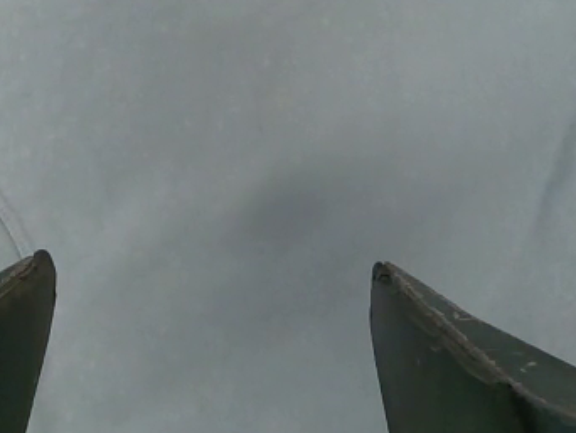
**Tell me the distance between the camera and the point at (403, 294).**
12.5cm from the camera.

**Tell me the distance between the camera and the point at (125, 346).**
28.5cm from the camera.

**Tell me the distance between the camera and the point at (169, 422).**
28.9cm from the camera.

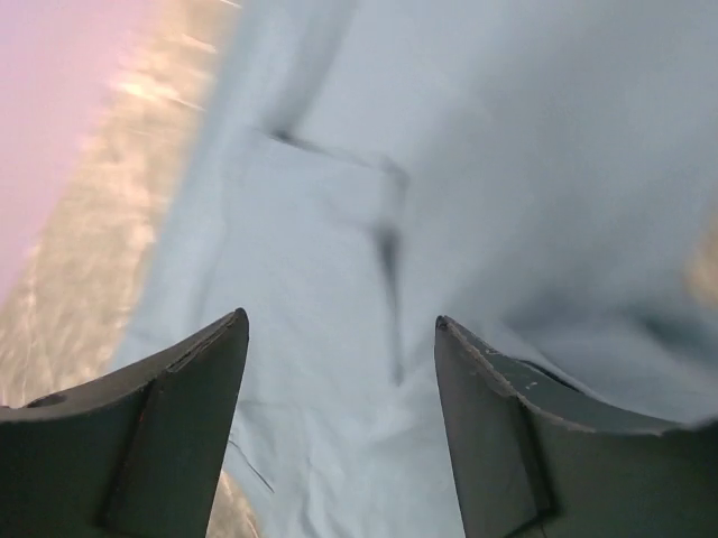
**Tell me the distance between the camera and the point at (523, 185).**
27.7cm from the camera.

**Tell me the distance between the camera and the point at (300, 409).**
33.9cm from the camera.

**Tell me the distance between the camera and the point at (504, 142).**
28.4cm from the camera.

